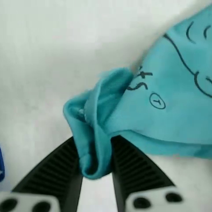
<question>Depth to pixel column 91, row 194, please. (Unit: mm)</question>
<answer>around 212 millimeters</answer>
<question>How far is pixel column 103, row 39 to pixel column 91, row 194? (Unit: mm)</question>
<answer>around 158 millimeters</answer>
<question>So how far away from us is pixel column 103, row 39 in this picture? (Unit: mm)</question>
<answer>around 185 millimeters</answer>
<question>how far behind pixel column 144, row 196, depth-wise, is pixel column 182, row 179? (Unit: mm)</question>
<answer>around 131 millimeters</answer>
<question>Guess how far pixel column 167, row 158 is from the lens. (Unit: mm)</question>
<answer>around 201 millimeters</answer>
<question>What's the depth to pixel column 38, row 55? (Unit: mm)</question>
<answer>around 190 millimeters</answer>
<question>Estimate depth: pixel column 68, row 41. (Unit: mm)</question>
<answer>around 187 millimeters</answer>
